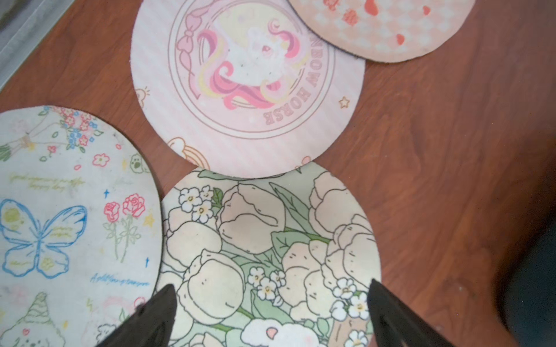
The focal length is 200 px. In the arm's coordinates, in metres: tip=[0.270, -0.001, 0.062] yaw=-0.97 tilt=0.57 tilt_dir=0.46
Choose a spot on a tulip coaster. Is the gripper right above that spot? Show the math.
Tulip coaster: at (270, 255)
Where the gripper would land: (268, 258)
Error right in the picture ≈ 0.002 m
Error up in the picture ≈ 0.002 m
Picture right, in the arm's axes = (cos(yaw), sin(yaw)) = (cos(-0.97), sin(-0.97)) = (0.565, -0.825)
Picture up, in the arm's axes = (-sin(yaw), cos(yaw)) = (0.825, 0.565)
Move = error right × picture right + error up × picture up = 0.002 × (0.565, -0.825) + 0.002 × (0.825, 0.565) = (0.003, -0.001) m
Target = tip + move = (0.270, -0.001) + (0.003, -0.001) = (0.273, -0.002) m
Distance to move = √(0.003² + (-0.001)²) = 0.003 m
Lined up (within 0.02 m)? 0.003 < 0.02, so yes
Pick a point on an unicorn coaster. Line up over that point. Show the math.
Unicorn coaster: at (246, 81)
Where the gripper would land: (268, 258)
Error right in the picture ≈ -0.017 m
Error up in the picture ≈ 0.123 m
Picture right, in the arm's axes = (cos(yaw), sin(yaw)) = (cos(-0.97), sin(-0.97)) = (0.565, -0.825)
Picture up, in the arm's axes = (-sin(yaw), cos(yaw)) = (0.825, 0.565)
Move = error right × picture right + error up × picture up = -0.017 × (0.565, -0.825) + 0.123 × (0.825, 0.565) = (0.092, 0.084) m
Target = tip + move = (0.270, -0.001) + (0.092, 0.084) = (0.362, 0.083) m
Distance to move = √(0.092² + 0.084²) = 0.125 m
Lined up to begin with (within 0.02 m)? 0.125 ≥ 0.02, so no
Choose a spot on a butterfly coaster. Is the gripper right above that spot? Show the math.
Butterfly coaster: at (69, 225)
Where the gripper would land: (268, 258)
Error right in the picture ≈ -0.137 m
Error up in the picture ≈ 0.025 m
Picture right, in the arm's axes = (cos(yaw), sin(yaw)) = (cos(-0.97), sin(-0.97)) = (0.565, -0.825)
Picture up, in the arm's axes = (-sin(yaw), cos(yaw)) = (0.825, 0.565)
Move = error right × picture right + error up × picture up = -0.137 × (0.565, -0.825) + 0.025 × (0.825, 0.565) = (-0.057, 0.127) m
Target = tip + move = (0.270, -0.001) + (-0.057, 0.127) = (0.213, 0.126) m
Distance to move = √((-0.057)² + 0.127²) = 0.139 m
Lined up (within 0.02 m)? 0.139 ≥ 0.02, so no
